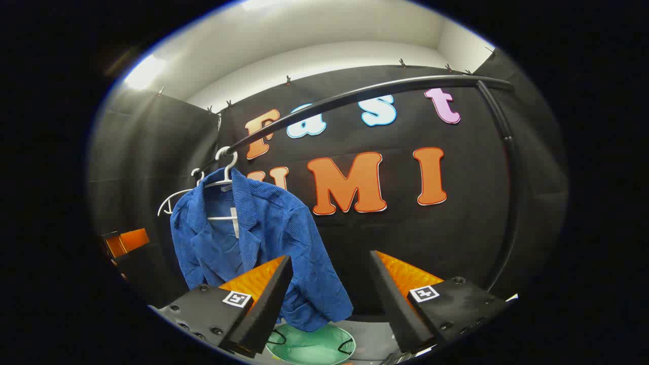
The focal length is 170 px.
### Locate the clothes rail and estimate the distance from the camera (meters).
column 365, row 91, 0.165 m

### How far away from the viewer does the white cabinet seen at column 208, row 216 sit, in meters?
Can't see any white cabinet

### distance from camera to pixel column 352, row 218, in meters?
0.763 m

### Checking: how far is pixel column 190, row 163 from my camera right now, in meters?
0.868 m

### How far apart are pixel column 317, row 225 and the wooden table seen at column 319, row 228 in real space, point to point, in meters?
No wooden table visible

